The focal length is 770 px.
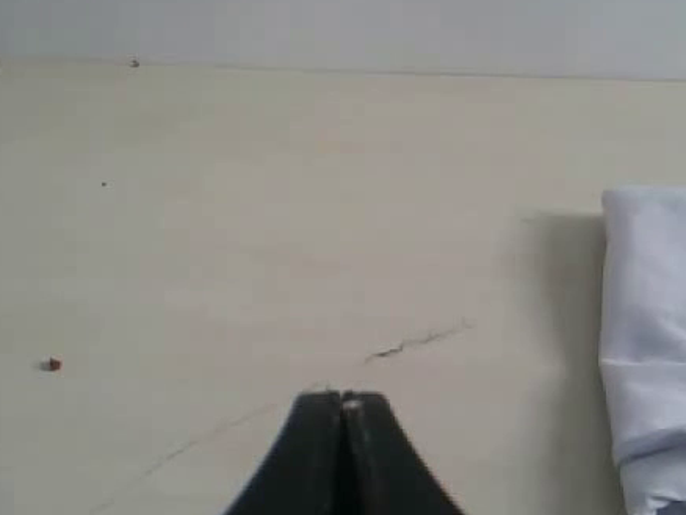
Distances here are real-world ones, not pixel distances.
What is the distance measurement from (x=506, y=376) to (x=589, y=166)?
225mm

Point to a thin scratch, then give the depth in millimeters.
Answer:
(417, 343), 390 millimeters

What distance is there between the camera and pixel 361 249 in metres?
0.455

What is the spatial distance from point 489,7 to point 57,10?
1.200 feet

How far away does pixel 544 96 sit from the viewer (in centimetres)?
63.0

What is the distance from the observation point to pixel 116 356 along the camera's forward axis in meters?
0.383

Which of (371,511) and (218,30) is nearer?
(371,511)

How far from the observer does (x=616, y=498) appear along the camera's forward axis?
316 mm

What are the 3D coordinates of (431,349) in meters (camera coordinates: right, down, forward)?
(0.044, 0.046, 0.386)

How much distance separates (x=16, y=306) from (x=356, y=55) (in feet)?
1.220

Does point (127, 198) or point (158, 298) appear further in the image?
point (127, 198)

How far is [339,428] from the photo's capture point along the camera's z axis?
10.2 centimetres

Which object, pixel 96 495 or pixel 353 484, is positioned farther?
pixel 96 495

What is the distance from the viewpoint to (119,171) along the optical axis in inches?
20.88

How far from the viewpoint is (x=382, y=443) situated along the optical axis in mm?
97

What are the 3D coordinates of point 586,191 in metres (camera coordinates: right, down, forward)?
(0.160, -0.043, 0.509)

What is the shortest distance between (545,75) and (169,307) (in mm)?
410

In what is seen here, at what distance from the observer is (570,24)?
0.635m
